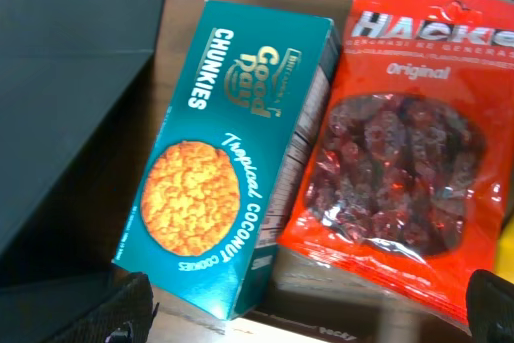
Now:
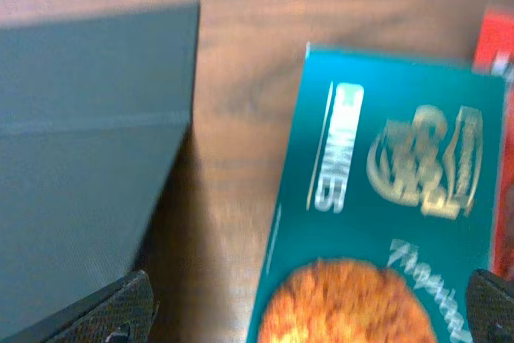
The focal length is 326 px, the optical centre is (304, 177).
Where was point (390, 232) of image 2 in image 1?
[229, 125]
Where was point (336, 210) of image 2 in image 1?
[200, 109]
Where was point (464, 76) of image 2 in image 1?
[300, 22]
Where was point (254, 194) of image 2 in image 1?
hidden
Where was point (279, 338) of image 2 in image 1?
[155, 184]
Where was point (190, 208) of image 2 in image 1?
[145, 116]
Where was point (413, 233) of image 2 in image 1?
[242, 125]
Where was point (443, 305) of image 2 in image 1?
[248, 173]
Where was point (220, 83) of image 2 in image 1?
[176, 27]
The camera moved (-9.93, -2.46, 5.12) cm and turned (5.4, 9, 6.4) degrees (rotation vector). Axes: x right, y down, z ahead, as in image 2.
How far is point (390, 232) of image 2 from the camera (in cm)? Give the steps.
Same point in image 1: (229, 125)
Lens distortion: small
With the camera's turn undone = (229, 125) rotated by (-5.4, -9, -6.4) degrees = (170, 166)
Parallax in x = 170 - 390 = -220 px
Pixels from centre = 170 - 304 = -134 px
Depth = (focal length * move right - pixels from centre * move ahead) / parallax = (326 * (-9.93) - (-134) * 5.12) / (-220) = (-3237.18 - (-686.08)) / (-220) = -2551.1 / (-220) = 11.6 cm
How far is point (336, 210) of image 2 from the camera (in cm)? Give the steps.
Same point in image 1: (200, 109)
Lens distortion: small
With the camera's turn undone = (200, 109) rotated by (-5.4, -9, -6.4) degrees = (136, 153)
Parallax in x = 136 - 336 = -200 px
Pixels from centre = 136 - 304 = -168 px
Depth = (focal length * move right - pixels from centre * move ahead) / parallax = (326 * (-9.93) - (-168) * 5.12) / (-200) = (-3237.18 - (-860.16)) / (-200) = -2377.02 / (-200) = 11.9 cm
